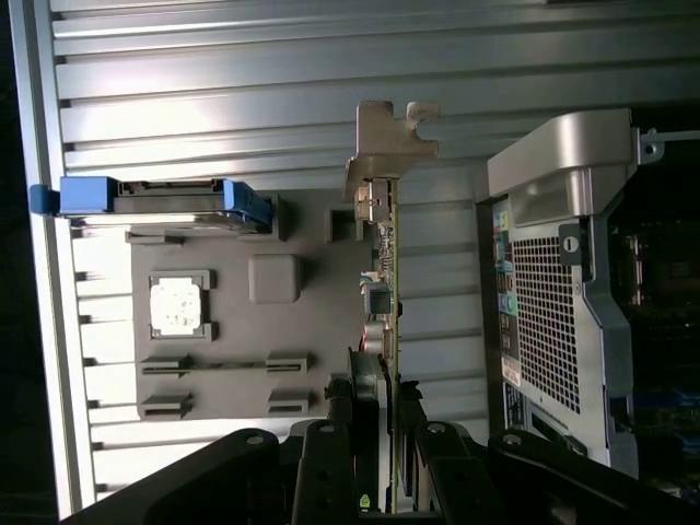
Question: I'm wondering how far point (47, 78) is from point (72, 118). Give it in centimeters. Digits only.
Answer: 4.5

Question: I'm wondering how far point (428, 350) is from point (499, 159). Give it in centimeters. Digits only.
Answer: 18.1

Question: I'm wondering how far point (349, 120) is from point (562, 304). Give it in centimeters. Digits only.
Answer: 24.4

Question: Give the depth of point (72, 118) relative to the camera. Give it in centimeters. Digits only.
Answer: 39.7

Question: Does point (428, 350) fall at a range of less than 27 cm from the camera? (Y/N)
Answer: N

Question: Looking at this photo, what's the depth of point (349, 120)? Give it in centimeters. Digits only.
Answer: 39.7

